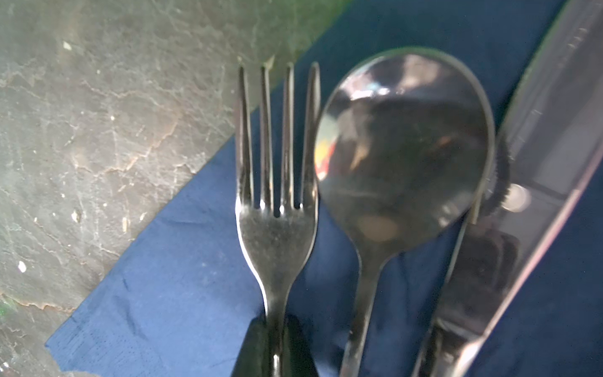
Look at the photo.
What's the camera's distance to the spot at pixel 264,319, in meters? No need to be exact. 0.09 m.
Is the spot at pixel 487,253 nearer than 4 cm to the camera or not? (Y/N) N.
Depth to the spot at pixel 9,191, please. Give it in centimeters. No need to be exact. 13 cm.
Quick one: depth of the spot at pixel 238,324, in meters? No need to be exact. 0.10 m.
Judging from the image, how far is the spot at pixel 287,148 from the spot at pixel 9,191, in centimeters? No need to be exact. 16 cm.
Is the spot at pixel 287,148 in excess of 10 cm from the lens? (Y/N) N.
